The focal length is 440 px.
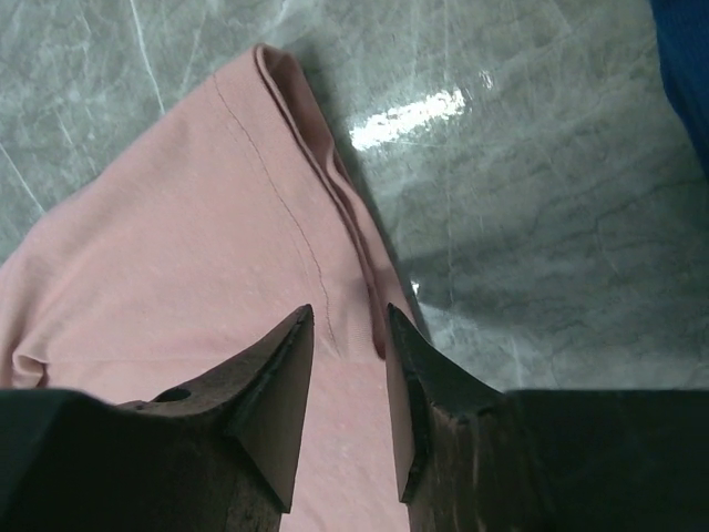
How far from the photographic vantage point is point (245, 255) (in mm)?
185

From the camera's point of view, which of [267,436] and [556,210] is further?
[556,210]

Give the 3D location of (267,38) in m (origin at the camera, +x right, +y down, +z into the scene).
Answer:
(-0.032, -0.076, 0.146)

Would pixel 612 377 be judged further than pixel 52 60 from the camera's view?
No

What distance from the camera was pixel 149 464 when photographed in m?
0.047

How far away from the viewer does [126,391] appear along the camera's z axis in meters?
0.282

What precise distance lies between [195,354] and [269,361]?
152 mm

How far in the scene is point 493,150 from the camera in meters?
0.127

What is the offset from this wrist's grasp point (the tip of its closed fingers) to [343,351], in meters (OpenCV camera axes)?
(-0.003, 0.018, 0.031)

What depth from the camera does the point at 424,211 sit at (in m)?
0.144

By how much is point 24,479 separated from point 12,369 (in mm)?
378

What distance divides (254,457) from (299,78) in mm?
115

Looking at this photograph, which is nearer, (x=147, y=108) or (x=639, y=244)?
(x=639, y=244)

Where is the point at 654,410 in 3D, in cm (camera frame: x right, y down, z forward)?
(2.2, 1.1, 3.3)

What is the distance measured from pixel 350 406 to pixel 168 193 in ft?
0.405

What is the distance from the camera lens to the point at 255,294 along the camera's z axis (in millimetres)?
193

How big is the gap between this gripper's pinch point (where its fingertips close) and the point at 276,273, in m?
0.048

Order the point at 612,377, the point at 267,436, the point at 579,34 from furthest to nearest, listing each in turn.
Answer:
the point at 612,377 > the point at 579,34 > the point at 267,436

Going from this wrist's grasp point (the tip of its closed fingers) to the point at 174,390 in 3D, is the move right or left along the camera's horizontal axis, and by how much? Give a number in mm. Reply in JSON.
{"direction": "left", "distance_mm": 29}

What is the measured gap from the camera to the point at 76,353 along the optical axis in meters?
0.285

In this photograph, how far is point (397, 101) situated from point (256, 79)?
0.151 feet

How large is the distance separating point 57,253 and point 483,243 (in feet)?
0.768

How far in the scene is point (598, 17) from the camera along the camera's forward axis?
0.341 feet

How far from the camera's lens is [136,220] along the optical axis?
20.7 centimetres

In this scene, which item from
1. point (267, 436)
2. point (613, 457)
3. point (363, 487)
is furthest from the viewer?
point (363, 487)

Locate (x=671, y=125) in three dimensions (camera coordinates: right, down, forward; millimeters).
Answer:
(75, -34, 105)

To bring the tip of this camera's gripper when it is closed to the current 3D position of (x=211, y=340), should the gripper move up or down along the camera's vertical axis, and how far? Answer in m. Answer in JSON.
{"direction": "down", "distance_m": 0.020}
